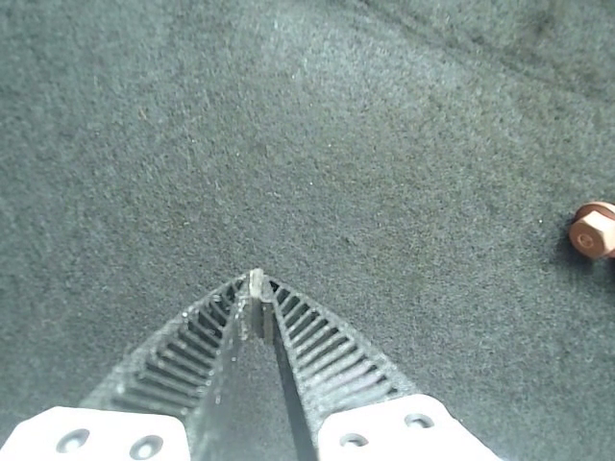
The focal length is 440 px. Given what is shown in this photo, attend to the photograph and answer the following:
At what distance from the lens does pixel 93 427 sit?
6.6cm

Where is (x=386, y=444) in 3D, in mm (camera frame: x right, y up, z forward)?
(14, -34, 68)

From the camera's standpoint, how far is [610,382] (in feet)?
0.463

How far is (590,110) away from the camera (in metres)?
0.153

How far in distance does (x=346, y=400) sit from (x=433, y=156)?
0.297 feet

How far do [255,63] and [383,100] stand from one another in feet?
0.143

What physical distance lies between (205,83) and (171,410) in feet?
0.327

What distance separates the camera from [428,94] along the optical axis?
146mm

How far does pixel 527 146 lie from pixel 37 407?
171mm

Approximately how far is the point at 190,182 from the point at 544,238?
11.6 cm

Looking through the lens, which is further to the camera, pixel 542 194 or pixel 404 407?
pixel 542 194

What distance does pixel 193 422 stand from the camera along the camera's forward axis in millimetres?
76

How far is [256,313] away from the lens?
4.45 inches

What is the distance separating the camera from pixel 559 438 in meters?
0.137

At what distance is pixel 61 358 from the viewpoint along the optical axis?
0.408 feet

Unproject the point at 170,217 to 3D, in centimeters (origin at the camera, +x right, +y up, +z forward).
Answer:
(-3.9, 0.2, 13.2)

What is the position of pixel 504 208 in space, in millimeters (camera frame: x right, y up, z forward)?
(68, 5, 144)

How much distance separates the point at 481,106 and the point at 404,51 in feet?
0.105

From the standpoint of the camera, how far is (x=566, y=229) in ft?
0.477

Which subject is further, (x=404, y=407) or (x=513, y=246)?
(x=513, y=246)
